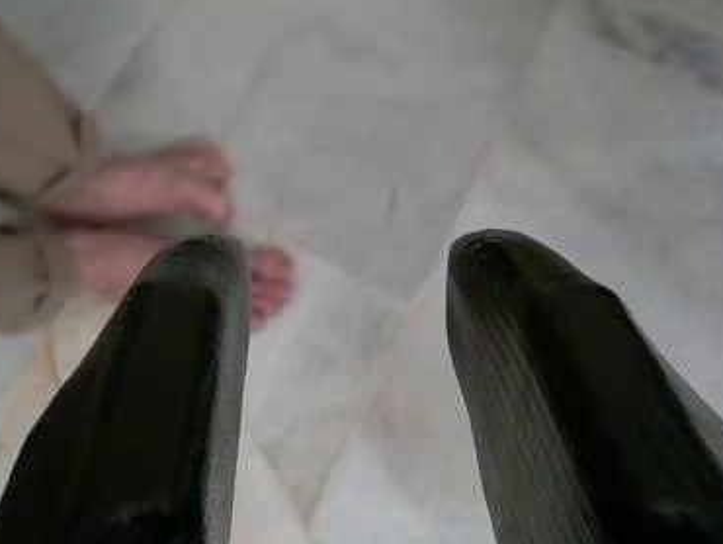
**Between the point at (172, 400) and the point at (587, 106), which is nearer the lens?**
the point at (172, 400)

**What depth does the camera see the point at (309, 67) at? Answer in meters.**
approximately 0.751 m

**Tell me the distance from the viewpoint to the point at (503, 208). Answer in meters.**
approximately 0.708 m

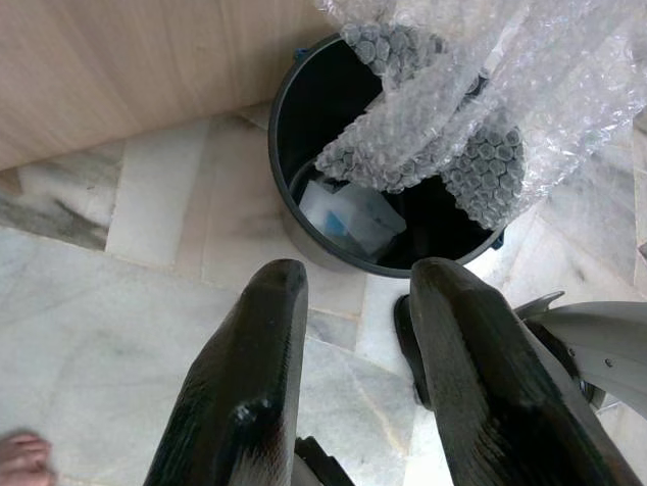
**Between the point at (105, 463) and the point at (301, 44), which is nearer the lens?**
the point at (301, 44)

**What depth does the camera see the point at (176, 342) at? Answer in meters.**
approximately 0.642 m

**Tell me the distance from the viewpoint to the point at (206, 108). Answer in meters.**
approximately 0.602 m

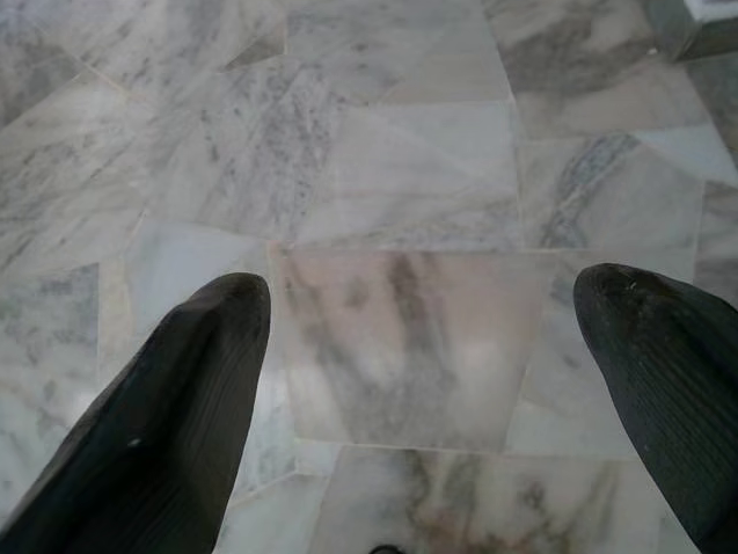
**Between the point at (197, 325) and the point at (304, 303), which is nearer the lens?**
the point at (197, 325)

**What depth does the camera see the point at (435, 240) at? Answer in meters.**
approximately 0.808 m

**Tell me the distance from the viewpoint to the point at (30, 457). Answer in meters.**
approximately 0.750 m

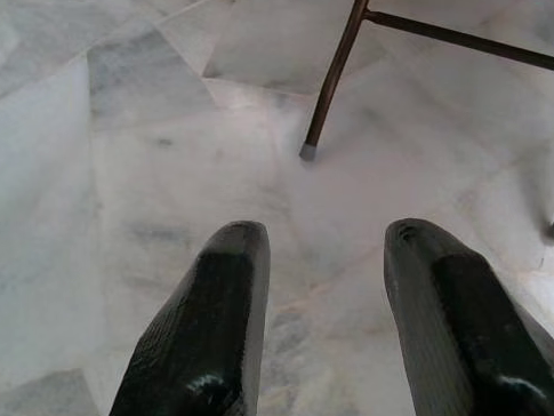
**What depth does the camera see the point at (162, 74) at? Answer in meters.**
approximately 0.881 m

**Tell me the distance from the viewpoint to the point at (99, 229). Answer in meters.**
approximately 0.796 m

